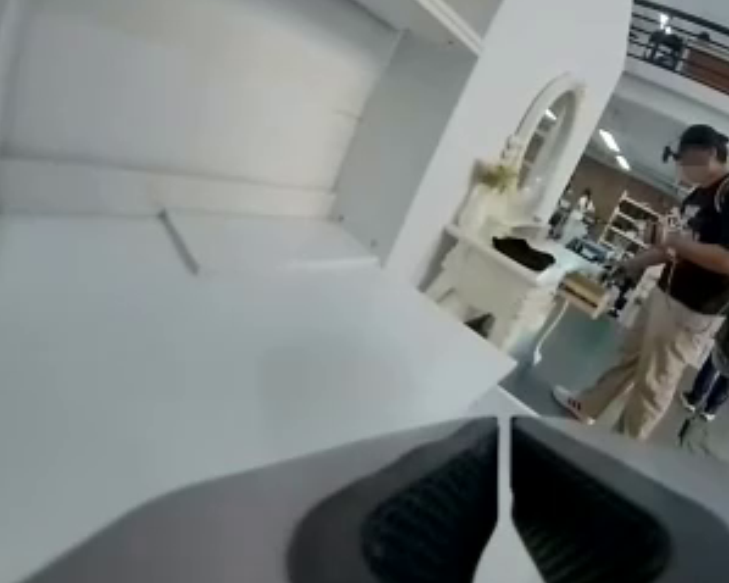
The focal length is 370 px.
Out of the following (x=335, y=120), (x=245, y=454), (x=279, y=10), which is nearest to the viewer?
(x=245, y=454)

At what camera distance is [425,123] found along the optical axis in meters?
0.718

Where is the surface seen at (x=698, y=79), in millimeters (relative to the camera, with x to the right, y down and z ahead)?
(3565, -2383, 2525)

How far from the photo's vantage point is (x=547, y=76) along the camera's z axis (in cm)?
124.2

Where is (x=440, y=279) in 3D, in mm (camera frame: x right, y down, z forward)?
(296, -46, 1463)

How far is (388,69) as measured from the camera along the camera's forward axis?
2.521ft

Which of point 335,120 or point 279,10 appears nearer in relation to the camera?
point 279,10

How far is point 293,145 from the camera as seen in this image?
0.778 metres

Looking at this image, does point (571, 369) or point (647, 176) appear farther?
point (647, 176)

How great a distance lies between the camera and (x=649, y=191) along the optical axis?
4.075 meters

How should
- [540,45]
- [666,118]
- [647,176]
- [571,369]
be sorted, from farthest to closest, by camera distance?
[647,176]
[666,118]
[571,369]
[540,45]

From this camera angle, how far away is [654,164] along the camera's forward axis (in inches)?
149.33

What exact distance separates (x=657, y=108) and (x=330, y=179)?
4.090m

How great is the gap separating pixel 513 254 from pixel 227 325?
1.111 meters

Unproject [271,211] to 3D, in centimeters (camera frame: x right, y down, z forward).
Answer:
(-20.7, -17.1, 82.9)

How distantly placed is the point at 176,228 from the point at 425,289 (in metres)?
1.079

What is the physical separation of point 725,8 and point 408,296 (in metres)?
6.330

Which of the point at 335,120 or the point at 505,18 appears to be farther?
the point at 335,120

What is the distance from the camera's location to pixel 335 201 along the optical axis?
92.4cm

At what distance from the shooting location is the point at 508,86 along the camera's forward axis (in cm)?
111.8

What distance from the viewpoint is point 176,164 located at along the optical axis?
65.5 centimetres

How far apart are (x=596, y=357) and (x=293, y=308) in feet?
9.868

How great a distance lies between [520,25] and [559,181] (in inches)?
46.50
